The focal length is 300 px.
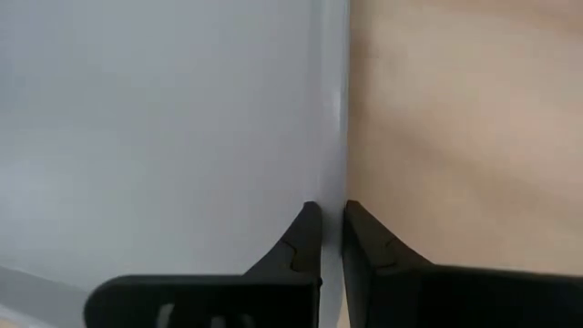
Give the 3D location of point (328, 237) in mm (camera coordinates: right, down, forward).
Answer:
(11, 22, 94)

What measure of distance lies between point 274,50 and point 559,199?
0.438ft

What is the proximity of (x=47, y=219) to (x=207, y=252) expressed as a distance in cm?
10.9

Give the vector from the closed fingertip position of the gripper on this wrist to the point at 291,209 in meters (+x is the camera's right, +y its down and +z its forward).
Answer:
(-0.012, 0.000, 0.029)

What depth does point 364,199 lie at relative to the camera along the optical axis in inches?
5.69

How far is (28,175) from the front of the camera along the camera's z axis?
17.8cm

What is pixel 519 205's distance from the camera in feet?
0.404

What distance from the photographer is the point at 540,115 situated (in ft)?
0.389

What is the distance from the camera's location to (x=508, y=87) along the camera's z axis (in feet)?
0.399

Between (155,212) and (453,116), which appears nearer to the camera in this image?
(453,116)

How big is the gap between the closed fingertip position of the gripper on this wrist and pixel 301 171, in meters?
0.032

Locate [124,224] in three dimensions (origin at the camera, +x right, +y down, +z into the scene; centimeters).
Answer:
(-9.5, 3.1, 16.4)

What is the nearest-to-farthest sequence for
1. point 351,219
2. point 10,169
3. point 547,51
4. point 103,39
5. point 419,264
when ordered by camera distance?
point 419,264, point 351,219, point 547,51, point 103,39, point 10,169

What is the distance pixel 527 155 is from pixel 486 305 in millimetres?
112

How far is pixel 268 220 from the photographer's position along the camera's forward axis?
5.57 inches

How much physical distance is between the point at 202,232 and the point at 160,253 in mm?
30

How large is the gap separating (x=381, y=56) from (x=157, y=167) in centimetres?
12.4

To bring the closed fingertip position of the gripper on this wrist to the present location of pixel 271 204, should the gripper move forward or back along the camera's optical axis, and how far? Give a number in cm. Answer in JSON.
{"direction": "forward", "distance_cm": 3.1}

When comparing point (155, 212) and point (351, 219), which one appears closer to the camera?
point (351, 219)

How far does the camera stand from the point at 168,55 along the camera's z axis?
14.6cm

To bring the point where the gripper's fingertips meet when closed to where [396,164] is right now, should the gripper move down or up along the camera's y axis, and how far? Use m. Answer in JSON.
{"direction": "up", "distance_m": 0.020}

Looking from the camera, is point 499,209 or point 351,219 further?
point 499,209

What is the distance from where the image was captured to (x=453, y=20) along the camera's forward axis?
12.7 cm

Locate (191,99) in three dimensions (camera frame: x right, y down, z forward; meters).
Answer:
(-0.050, -0.034, 0.146)

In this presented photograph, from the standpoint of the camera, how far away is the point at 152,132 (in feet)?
0.502

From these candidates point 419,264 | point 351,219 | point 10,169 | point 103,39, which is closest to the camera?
point 419,264

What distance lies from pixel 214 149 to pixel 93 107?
76 mm
